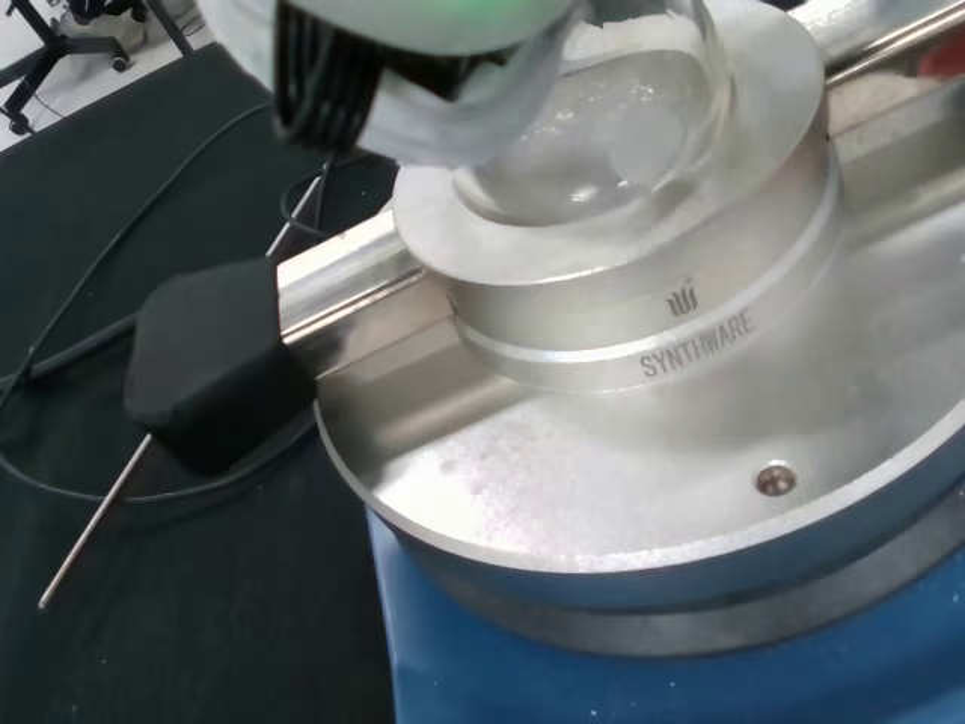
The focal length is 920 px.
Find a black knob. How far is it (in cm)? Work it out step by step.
Pixel: (205, 362)
Edge pixels: (123, 400), (287, 346)
Size in the image = √((287 - 123)² + (400 - 346)²) = 173 px
Physical size ≈ 3.2 cm
Depth = focal length · physical size / size in the image = 920 · 3.2 / 173 = 17.0 cm
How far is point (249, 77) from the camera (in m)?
0.550
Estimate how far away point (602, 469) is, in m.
0.147
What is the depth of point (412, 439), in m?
0.167
